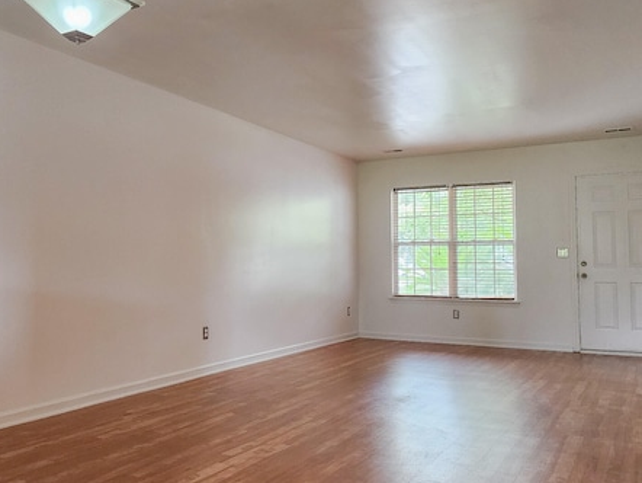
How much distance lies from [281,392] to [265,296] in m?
1.69

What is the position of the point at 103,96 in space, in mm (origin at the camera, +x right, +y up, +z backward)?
(-1623, 1079, -4436)

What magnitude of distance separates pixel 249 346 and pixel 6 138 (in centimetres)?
313

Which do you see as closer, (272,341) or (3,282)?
(3,282)

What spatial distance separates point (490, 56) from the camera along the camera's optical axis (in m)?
4.25

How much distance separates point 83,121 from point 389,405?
3008 mm

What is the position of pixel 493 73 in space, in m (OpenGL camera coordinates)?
(1.30, 1.27, -4.63)

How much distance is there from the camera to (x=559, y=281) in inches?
286

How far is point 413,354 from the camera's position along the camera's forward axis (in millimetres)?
6870

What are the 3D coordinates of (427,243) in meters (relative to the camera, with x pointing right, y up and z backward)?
(1.39, -0.03, -8.00)

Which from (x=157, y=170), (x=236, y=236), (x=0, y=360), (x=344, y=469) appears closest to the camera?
(x=344, y=469)

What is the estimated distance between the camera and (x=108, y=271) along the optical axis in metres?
4.42

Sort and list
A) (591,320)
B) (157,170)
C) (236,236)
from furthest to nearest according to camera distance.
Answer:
(591,320), (236,236), (157,170)

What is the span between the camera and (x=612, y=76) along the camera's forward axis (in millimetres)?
4727

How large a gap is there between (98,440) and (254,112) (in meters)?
3.37

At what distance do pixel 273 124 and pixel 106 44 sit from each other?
96.3 inches

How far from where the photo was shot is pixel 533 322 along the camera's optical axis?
7.37 metres

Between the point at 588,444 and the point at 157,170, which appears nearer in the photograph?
the point at 588,444

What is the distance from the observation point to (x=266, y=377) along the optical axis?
5356 millimetres

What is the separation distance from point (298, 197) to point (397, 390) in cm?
284

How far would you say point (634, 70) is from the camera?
459 cm

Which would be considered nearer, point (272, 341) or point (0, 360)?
point (0, 360)

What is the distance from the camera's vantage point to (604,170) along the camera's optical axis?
705cm
